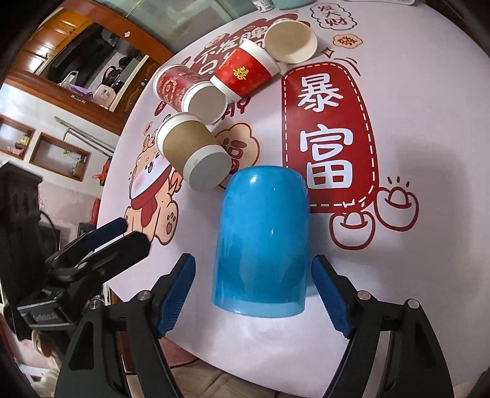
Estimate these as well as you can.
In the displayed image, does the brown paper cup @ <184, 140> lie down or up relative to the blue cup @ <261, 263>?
up
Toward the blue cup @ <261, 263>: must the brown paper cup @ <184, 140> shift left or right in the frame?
right
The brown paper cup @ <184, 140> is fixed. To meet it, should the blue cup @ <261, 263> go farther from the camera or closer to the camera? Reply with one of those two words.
farther
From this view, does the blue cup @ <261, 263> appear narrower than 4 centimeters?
nope
